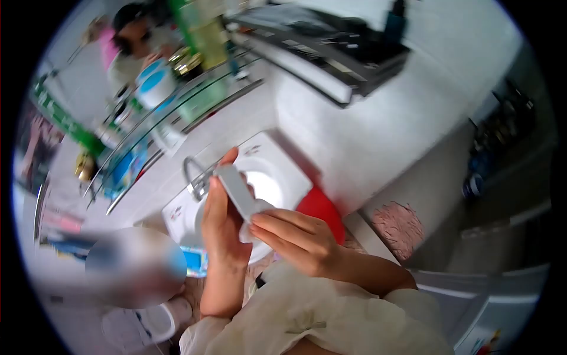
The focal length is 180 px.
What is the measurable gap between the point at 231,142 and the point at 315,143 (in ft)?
1.107

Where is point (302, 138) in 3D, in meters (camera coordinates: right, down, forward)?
(0.055, -0.182, 0.723)

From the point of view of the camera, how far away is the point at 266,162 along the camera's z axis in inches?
28.66

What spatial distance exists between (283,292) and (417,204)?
178.7 cm

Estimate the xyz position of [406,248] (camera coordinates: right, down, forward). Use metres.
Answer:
(1.074, 0.592, 1.321)

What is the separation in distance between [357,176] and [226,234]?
1.462 ft

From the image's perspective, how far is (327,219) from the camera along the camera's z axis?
827 millimetres

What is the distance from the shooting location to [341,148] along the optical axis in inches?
20.23

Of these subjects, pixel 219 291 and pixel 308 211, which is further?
pixel 308 211

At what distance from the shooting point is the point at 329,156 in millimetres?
613

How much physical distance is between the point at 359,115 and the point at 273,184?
17.53 inches

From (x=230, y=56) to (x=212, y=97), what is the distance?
4.95 inches

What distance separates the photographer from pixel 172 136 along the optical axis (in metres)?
0.354

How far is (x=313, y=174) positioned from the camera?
0.850 meters

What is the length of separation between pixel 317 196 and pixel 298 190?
17.6 centimetres

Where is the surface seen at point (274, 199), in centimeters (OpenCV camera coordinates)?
(-5.5, 6.5, 70.6)

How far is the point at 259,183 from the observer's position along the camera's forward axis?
0.723 m

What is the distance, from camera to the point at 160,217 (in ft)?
2.418

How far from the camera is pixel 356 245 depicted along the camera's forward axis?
53.09 inches
